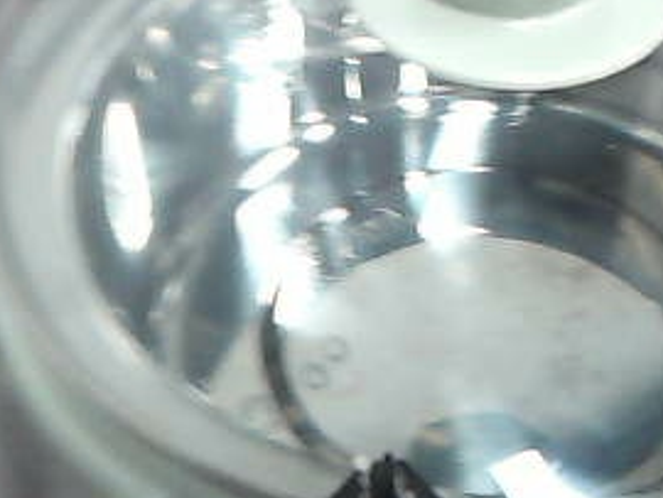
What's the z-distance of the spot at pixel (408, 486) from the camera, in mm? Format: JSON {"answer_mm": 121}
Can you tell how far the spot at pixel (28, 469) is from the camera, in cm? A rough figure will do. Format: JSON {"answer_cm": 36}
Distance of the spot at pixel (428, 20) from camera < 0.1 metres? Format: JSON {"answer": false}
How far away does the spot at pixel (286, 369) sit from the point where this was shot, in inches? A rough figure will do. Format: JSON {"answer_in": 13}
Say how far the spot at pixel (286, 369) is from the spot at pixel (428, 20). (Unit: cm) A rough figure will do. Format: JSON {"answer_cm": 13}
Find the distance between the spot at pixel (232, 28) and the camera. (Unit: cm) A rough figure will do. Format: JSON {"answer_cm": 33}
